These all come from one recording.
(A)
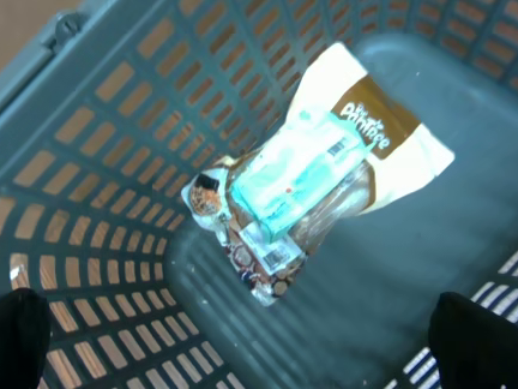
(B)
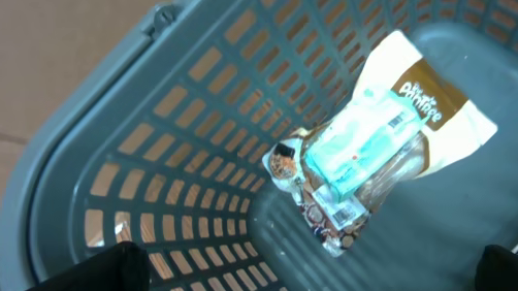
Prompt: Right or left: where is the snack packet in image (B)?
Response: right

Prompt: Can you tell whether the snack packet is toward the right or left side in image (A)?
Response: right

